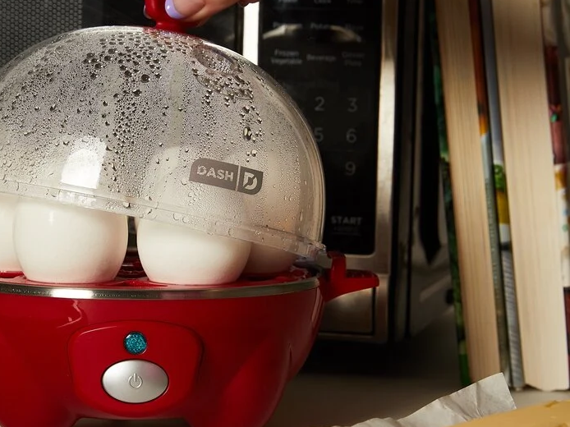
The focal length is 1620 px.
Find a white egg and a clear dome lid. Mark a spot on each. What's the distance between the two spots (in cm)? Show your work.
White egg: at (69, 242), depth ≈ 61.6 cm
Clear dome lid: at (149, 137), depth ≈ 63.3 cm
Difference in the image plane ≈ 5.1 cm
Depth difference = 63.3 - 61.6 = 1.7 cm
Distance = √(difference in the image plane² + depth difference²) = √(5.1² + 1.7²) = 5.4 cm
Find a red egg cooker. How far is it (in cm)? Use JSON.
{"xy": [128, 345], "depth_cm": 61.6}
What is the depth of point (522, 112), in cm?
77.9
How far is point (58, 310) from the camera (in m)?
0.62
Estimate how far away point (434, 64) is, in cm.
79.0
